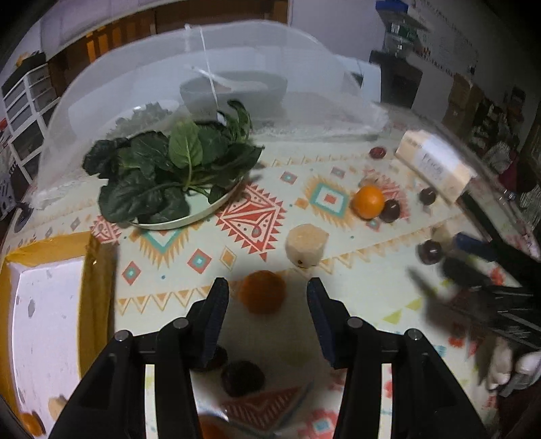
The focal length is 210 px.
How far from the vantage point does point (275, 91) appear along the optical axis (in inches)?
10.15

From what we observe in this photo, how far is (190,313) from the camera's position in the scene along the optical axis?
86 mm

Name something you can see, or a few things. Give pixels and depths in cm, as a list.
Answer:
- patterned tablecloth [365,298]: 16.0 cm
- yellow box [98,270]: 13.2 cm
- orange [261,292]: 13.8 cm
- dark plum [243,378]: 10.4 cm

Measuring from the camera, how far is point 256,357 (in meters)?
0.130

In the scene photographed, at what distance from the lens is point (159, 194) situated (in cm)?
16.8

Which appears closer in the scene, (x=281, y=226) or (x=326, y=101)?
(x=281, y=226)

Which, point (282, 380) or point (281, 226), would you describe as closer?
point (282, 380)

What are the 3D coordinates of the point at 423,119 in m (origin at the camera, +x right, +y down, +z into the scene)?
(0.563, -0.397, 0.517)

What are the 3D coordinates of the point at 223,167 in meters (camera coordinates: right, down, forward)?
(-0.040, -0.056, 0.178)

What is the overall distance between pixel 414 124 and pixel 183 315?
0.706 metres

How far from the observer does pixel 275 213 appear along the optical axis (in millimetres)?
212

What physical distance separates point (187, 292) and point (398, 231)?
8.92 inches

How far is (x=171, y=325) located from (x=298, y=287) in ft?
0.369

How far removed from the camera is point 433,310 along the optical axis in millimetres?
148

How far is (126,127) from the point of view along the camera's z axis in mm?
305

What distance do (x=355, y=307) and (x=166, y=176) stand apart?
0.204m

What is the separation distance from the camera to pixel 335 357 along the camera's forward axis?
0.061 meters

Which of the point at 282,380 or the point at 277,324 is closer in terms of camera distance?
the point at 282,380
